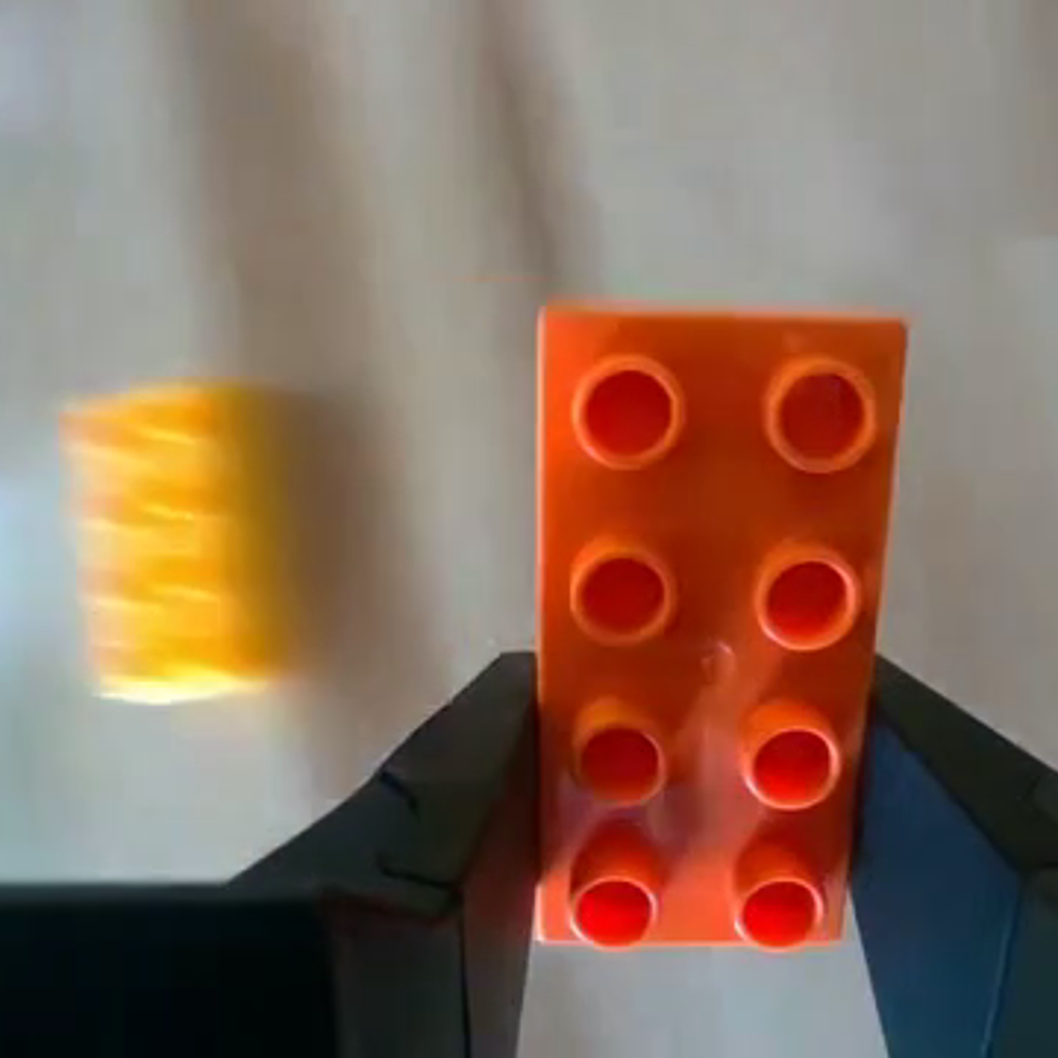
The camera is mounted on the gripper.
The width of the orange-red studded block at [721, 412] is 3.0 cm.
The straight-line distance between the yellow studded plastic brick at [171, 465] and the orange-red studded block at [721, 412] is 15.1 cm.
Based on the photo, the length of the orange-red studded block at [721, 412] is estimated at 5.9 cm.
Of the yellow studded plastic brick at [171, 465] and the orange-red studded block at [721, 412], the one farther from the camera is the yellow studded plastic brick.
